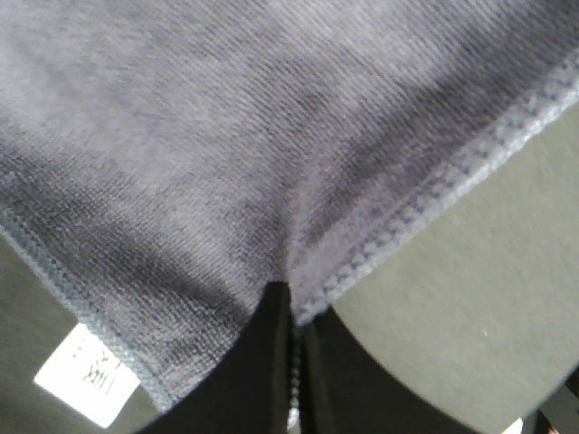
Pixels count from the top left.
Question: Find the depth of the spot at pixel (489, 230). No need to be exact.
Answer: 8 inches

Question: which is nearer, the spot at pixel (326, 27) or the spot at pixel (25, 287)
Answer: the spot at pixel (326, 27)

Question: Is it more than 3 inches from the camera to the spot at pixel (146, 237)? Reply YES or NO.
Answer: YES

